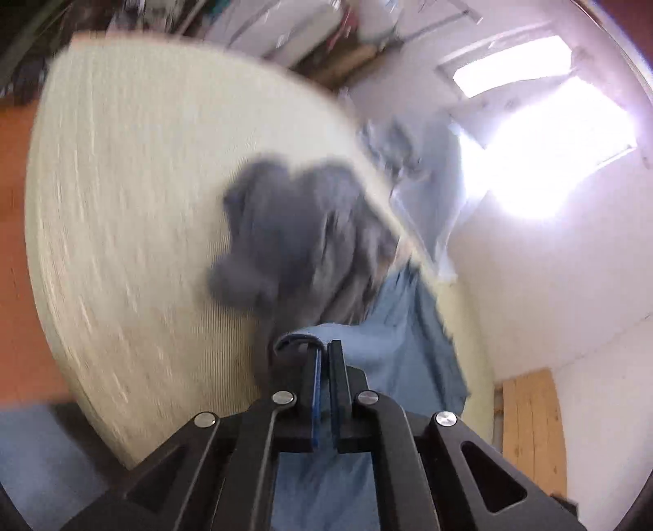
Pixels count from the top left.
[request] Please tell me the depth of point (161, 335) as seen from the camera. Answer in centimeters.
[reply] 18.2
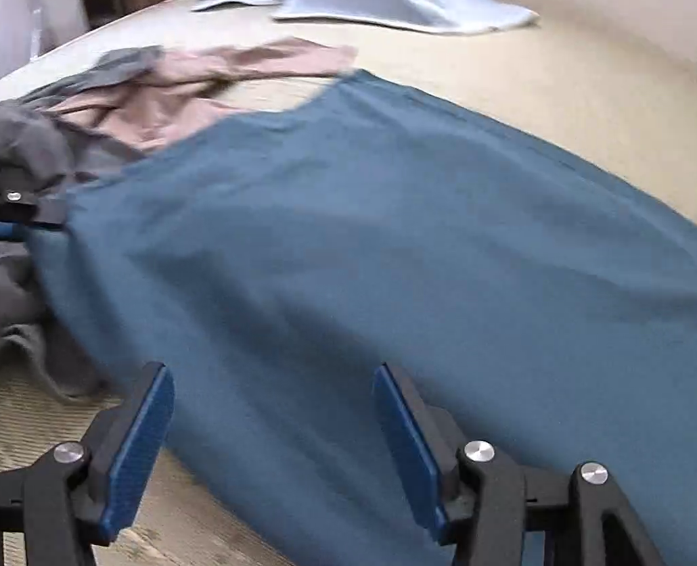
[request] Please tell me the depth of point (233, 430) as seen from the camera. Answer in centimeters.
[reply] 17.0
